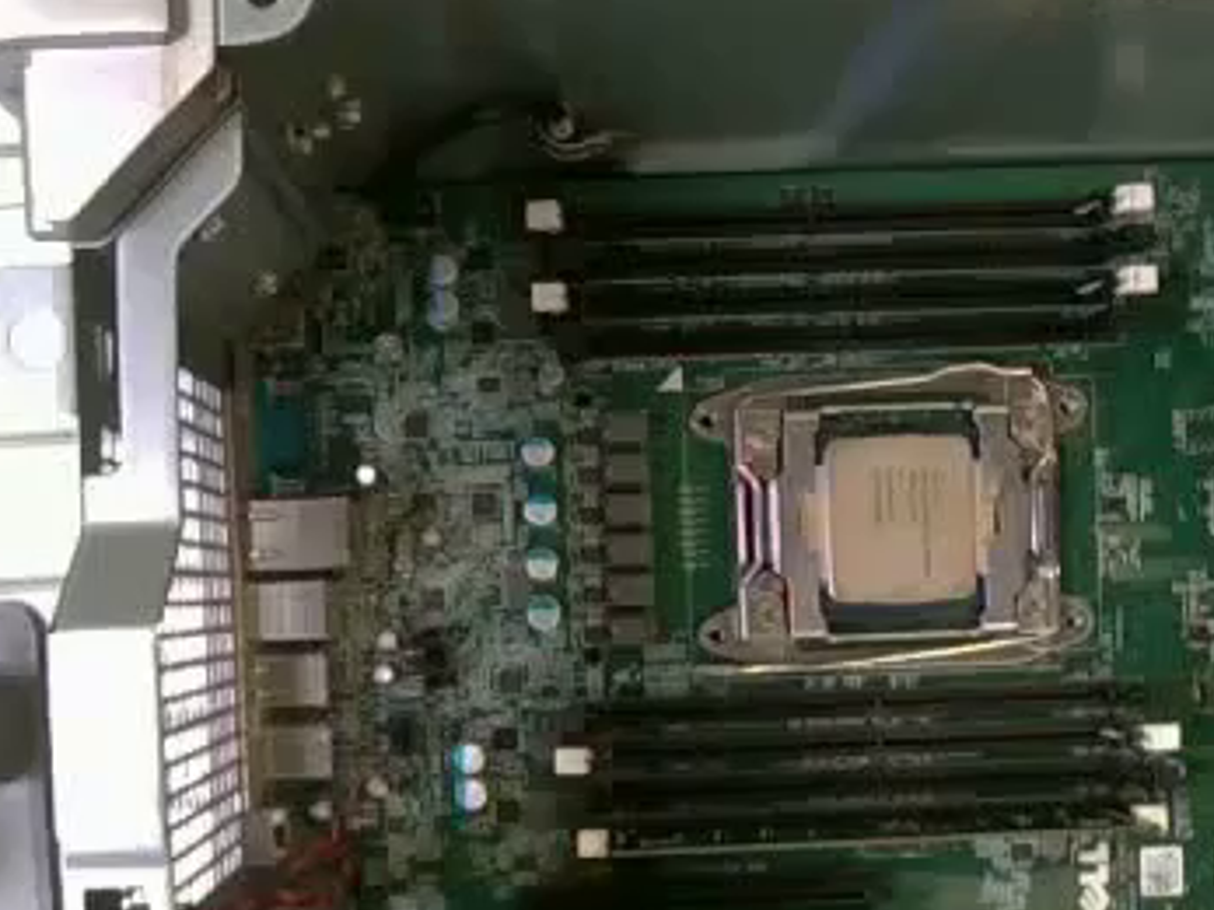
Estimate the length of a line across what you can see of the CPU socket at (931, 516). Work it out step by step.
Physical size ≈ 8.3 cm
Endpoints: (736, 523), (1057, 513)
Size in pixels = √((1057 - 736)² + (523 - 513)²) = 321 px
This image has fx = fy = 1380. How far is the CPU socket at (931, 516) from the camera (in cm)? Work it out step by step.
Distance = focal length × physical size / size in pixels = 1380 × 8.3 / 321 = 35.7 cm
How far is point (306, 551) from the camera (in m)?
0.329
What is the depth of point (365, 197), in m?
0.358
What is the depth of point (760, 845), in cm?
35.5
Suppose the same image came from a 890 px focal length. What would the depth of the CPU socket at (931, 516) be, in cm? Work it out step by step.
Distance = focal length × physical size / size in pixels = 890 × 8.3 / 321 = 23.0 cm
